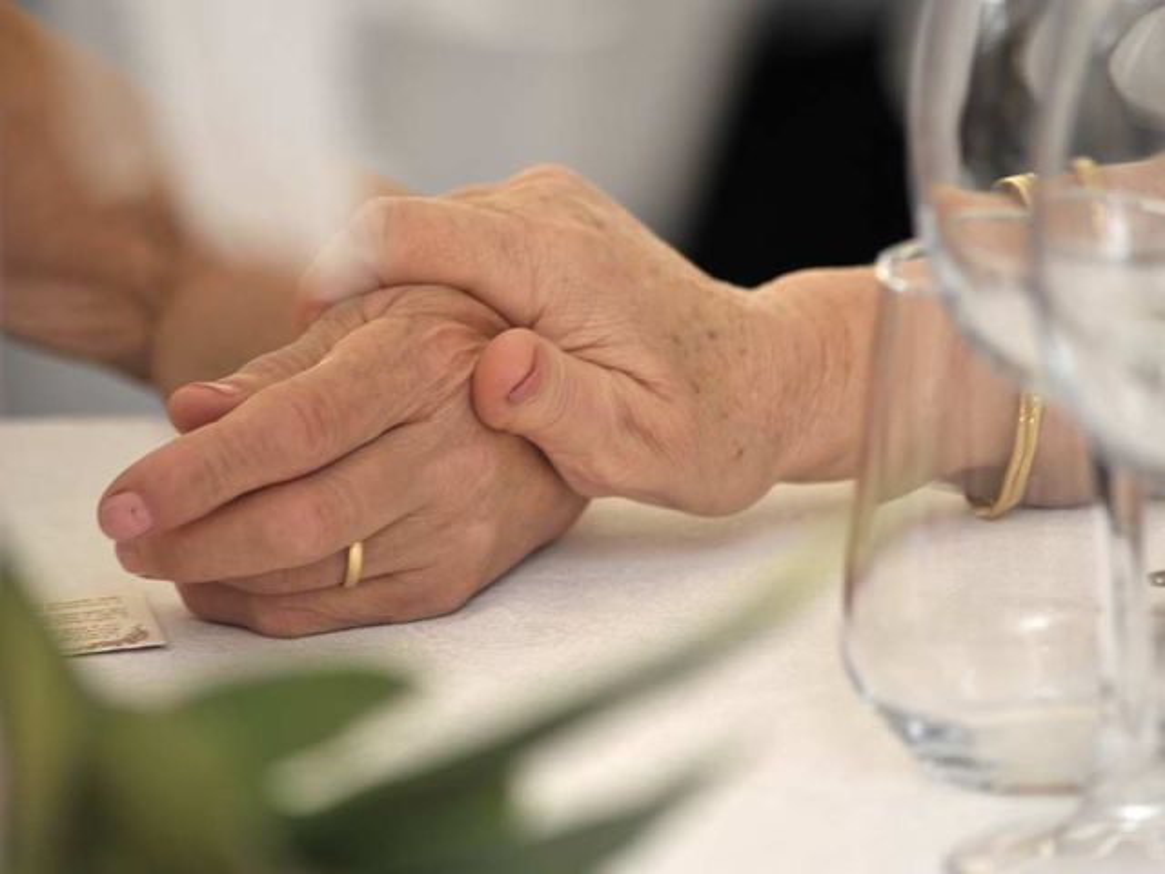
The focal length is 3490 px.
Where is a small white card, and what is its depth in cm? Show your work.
Location: (104, 623)
Edges: (46, 621), (161, 629)
Apparent size = √((161 - 46)² + (629 - 621)²) = 115 px
True size ≈ 2.6 cm
Distance = focal length · true size / apparent size = 3490 · 2.6 / 115 = 78.9 cm
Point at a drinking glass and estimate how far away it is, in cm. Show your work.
Location: (958, 570)
Edges: (892, 254), (1018, 789)
Apparent size = √((1018 - 892)² + (789 - 254)²) = 550 px
True size ≈ 10.6 cm
Distance = focal length · true size / apparent size = 3490 · 10.6 / 550 = 67.3 cm
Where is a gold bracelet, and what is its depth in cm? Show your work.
Location: (1027, 399)
Edges: (1009, 512), (1078, 159)
Apparent size = √((1078 - 1009)² + (512 - 159)²) = 360 px
True size ≈ 7.3 cm
Distance = focal length · true size / apparent size = 3490 · 7.3 / 360 = 70.8 cm
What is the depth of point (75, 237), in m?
1.141
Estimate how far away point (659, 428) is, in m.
0.857
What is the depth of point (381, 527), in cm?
80.8
